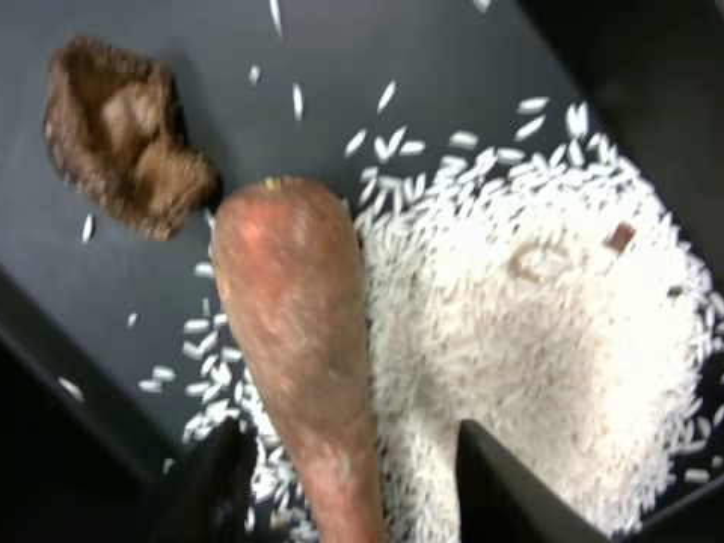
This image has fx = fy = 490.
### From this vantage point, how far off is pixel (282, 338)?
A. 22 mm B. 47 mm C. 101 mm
C. 101 mm

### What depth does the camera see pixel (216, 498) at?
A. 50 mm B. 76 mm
B. 76 mm

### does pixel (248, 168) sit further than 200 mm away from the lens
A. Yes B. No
B. No

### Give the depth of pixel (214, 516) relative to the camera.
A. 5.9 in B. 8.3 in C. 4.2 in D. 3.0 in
D. 3.0 in

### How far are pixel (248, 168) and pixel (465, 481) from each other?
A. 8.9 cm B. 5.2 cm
A. 8.9 cm

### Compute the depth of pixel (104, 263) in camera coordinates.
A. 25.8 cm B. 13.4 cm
B. 13.4 cm

